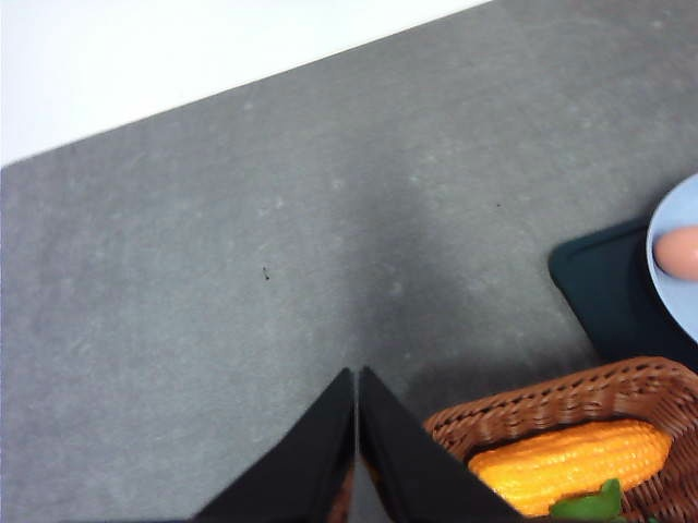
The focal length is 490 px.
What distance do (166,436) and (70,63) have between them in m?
0.441

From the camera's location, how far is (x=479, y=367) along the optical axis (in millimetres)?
418

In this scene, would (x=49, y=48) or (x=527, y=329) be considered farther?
(x=49, y=48)

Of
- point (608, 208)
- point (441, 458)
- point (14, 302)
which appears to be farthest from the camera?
point (14, 302)

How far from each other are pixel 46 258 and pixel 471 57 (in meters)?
0.555

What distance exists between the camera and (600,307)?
1.380 feet

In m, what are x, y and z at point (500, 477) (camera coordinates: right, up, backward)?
(0.087, -0.138, -0.316)

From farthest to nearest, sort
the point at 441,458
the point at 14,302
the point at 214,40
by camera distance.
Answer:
1. the point at 214,40
2. the point at 14,302
3. the point at 441,458

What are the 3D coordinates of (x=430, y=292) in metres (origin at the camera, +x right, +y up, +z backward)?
(0.063, -0.030, -0.461)

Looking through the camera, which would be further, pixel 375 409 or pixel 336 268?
pixel 336 268

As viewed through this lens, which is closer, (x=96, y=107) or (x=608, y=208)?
(x=608, y=208)

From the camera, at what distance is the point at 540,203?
48.9 cm

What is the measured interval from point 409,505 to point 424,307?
386mm

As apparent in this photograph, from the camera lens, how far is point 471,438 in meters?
0.351

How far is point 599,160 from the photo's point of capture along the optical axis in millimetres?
502

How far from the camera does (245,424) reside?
1.408ft

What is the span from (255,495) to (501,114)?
54.9cm

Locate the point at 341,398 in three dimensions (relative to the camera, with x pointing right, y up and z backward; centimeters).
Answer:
(-0.5, -3.0, -10.8)

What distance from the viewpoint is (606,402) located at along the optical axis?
34.6 centimetres

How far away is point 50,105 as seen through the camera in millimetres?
613

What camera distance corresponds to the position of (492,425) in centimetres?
34.6

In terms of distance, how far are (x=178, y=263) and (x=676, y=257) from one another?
1.523 feet

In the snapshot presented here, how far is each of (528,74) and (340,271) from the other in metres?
0.326
